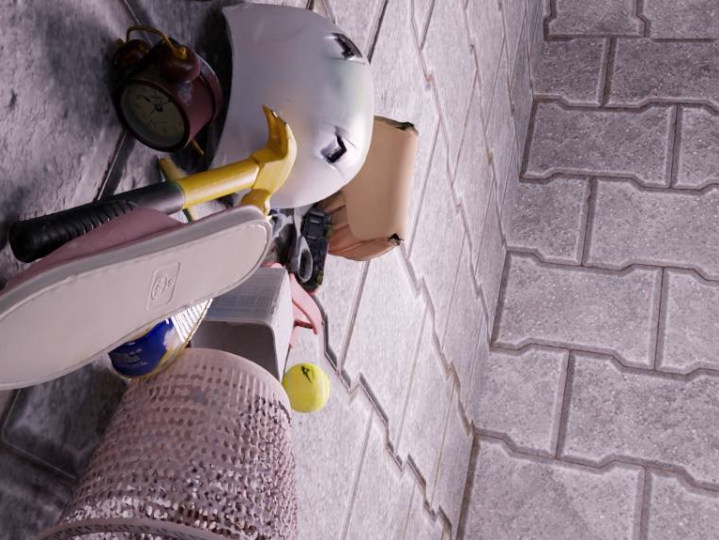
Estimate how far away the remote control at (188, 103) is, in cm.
82.6
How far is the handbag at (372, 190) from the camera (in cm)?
117.7
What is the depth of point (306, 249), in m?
1.105
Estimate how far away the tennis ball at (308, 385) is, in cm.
114.7
